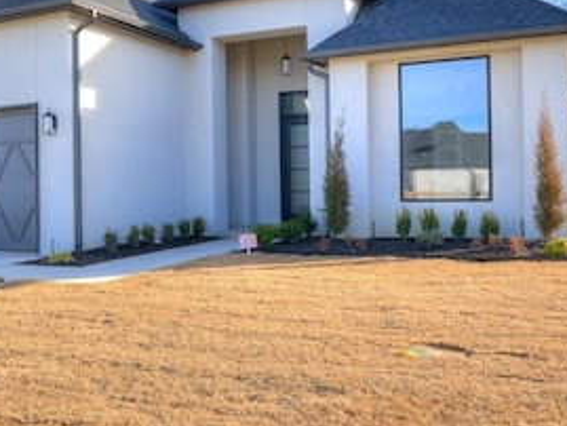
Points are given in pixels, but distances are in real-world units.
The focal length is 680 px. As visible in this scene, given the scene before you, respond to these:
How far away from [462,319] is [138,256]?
6360 mm

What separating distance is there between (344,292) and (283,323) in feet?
6.14

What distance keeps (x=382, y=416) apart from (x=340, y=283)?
4.76 m

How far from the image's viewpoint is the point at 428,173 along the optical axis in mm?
13502

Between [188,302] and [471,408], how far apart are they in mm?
3735

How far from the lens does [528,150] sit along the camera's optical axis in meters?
13.0

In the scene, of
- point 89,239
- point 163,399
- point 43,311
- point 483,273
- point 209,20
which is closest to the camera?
point 163,399

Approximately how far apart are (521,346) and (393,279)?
346 centimetres

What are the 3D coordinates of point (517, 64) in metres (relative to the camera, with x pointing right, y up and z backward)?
(4.04, 2.70, -13.07)

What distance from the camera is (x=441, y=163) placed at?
1344 cm

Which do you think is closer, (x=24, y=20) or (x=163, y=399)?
(x=163, y=399)

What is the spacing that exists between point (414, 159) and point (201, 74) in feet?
15.6

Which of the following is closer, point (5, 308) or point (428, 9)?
point (5, 308)

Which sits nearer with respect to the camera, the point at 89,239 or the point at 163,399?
the point at 163,399

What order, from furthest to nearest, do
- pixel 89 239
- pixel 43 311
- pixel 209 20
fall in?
pixel 209 20, pixel 89 239, pixel 43 311

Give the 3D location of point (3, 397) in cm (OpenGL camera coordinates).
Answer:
(-181, -120, -422)

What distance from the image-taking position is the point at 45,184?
11590mm

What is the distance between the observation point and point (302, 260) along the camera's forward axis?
11.1m

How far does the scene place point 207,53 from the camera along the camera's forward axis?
14620 millimetres

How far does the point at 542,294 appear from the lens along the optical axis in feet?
27.2

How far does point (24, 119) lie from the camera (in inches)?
466

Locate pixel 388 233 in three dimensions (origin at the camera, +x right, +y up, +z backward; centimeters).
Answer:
(188, -34, -1363)

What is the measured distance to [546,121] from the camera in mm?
12375
